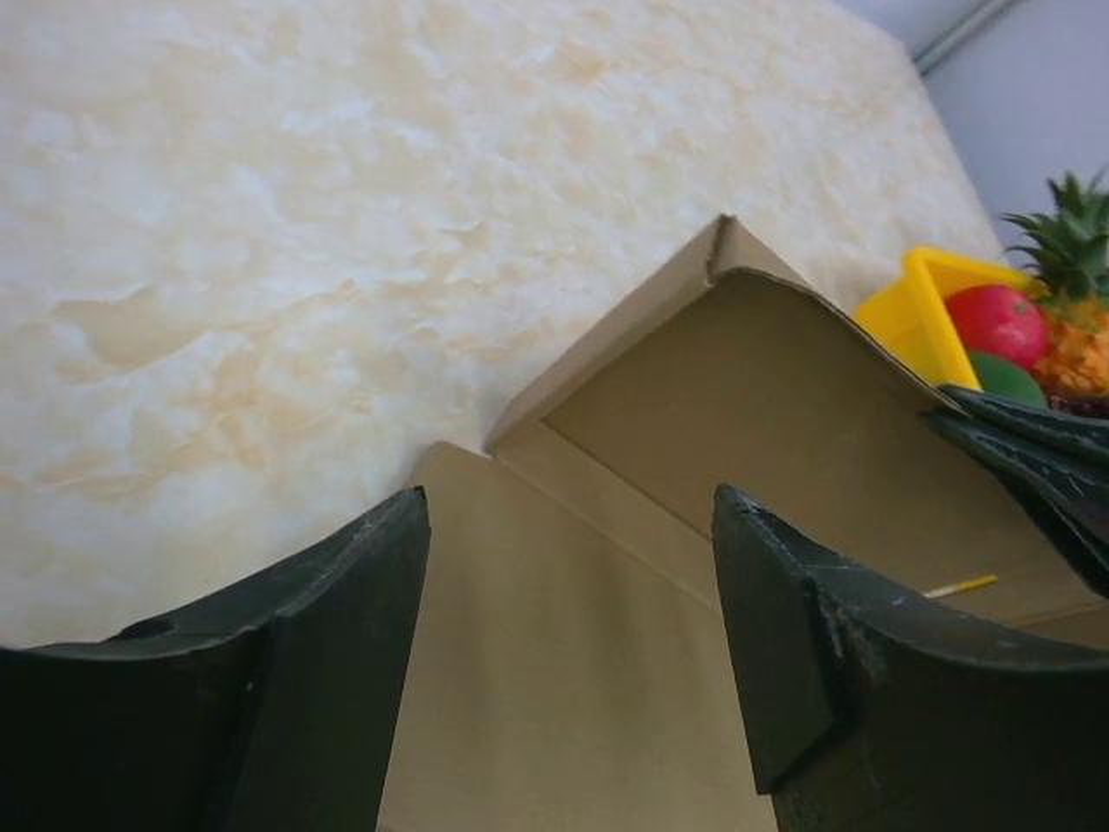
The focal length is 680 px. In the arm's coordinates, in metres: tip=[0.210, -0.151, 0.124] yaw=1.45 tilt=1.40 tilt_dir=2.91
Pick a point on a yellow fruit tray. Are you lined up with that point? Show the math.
Yellow fruit tray: at (907, 319)
Going straight down, the gripper lands at: (396, 604)
Gap right in the picture ~ 0.299 m
Gap up in the picture ~ 0.212 m
Picture right, in the arm's axes = (cos(yaw), sin(yaw)) = (cos(1.45), sin(1.45)) = (0.121, 0.993)
Picture up, in the arm's axes = (-sin(yaw), cos(yaw)) = (-0.993, 0.121)
Move = gap right * picture right + gap up * picture up = 0.299 * (0.121, 0.993) + 0.212 * (-0.993, 0.121) = (-0.174, 0.323) m
New position = tip + move = (0.210, -0.151) + (-0.174, 0.323) = (0.036, 0.172) m
Length of the move = sqrt((-0.174)**2 + 0.323**2) = 0.367 m
Lined up (within 0.02 m)? 0.367 >= 0.02, so no
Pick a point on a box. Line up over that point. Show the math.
Box: at (572, 702)
Going straight down, the gripper lands at: (396, 604)
Gap right in the picture ~ 0.074 m
Gap up in the picture ~ -0.027 m
Picture right, in the arm's axes = (cos(yaw), sin(yaw)) = (cos(1.45), sin(1.45)) = (0.121, 0.993)
Picture up, in the arm's axes = (-sin(yaw), cos(yaw)) = (-0.993, 0.121)
Move = gap right * picture right + gap up * picture up = 0.074 * (0.121, 0.993) + (-0.027) * (-0.993, 0.121) = (0.036, 0.070) m
New position = tip + move = (0.210, -0.151) + (0.036, 0.070) = (0.246, -0.081) m
Length of the move = sqrt(0.036**2 + 0.070**2) = 0.079 m
Lined up to begin with (within 0.02 m)? 0.079 >= 0.02, so no
